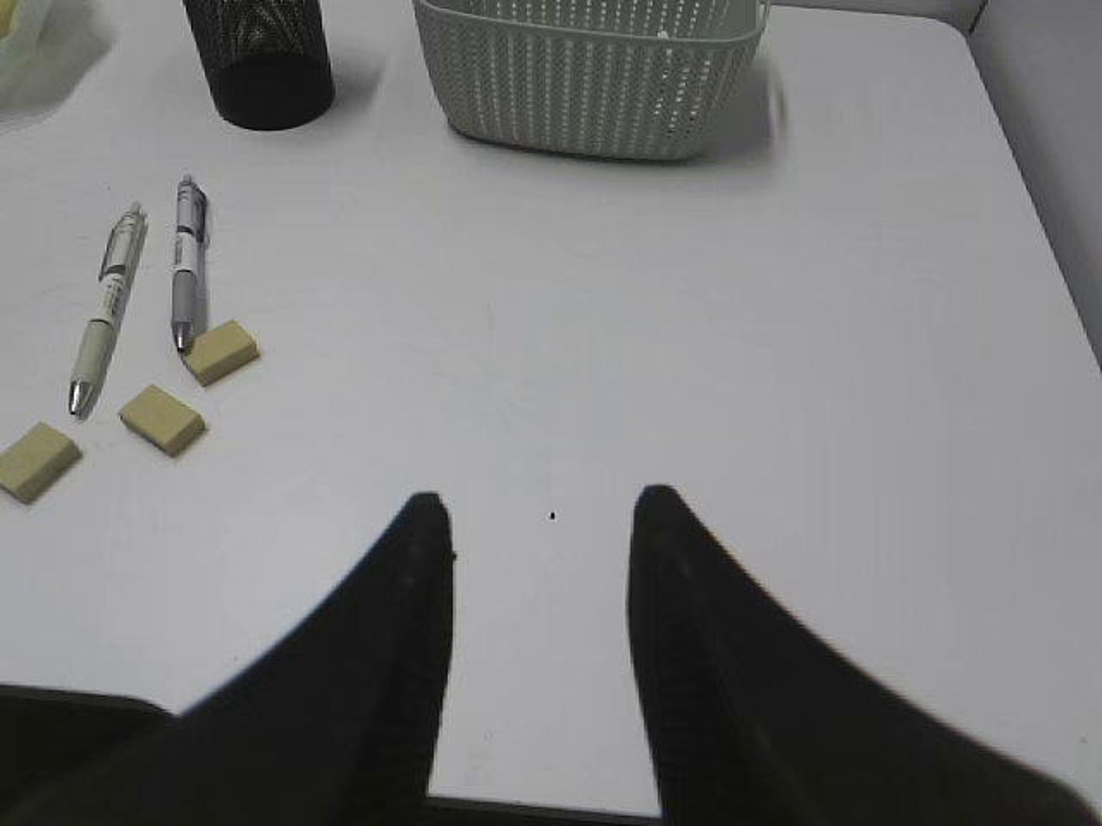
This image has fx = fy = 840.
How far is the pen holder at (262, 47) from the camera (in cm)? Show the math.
Actual span ≈ 7.2 cm
Edge pixels: (204, 70), (326, 47)
Apparent span = √((326 - 204)² + (70 - 47)²) = 124 px
Distance from the camera = focal length × actual span / apparent span = 840 × 7.2 / 124 = 48.8 cm
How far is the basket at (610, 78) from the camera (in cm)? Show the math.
Actual span ≈ 17.6 cm
Edge pixels: (431, 80), (739, 80)
Apparent span = 739 - 431 = 308 px
Distance from the camera = focal length × actual span / apparent span = 840 × 17.6 / 308 = 48.0 cm
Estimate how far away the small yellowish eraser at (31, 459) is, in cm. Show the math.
Actual span ≈ 2.3 cm
Edge pixels: (16, 443), (52, 481)
Apparent span = √((52 - 16)² + (481 - 443)²) = 52 px
Distance from the camera = focal length × actual span / apparent span = 840 × 2.3 / 52 = 37.2 cm
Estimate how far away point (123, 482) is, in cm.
36.9
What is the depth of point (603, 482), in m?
0.38
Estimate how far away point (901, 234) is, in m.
0.49
